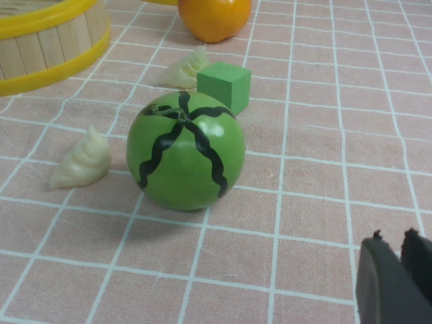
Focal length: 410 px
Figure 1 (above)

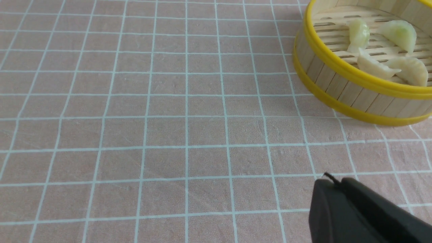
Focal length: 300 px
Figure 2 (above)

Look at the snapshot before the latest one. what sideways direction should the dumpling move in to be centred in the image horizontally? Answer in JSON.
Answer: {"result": "right"}
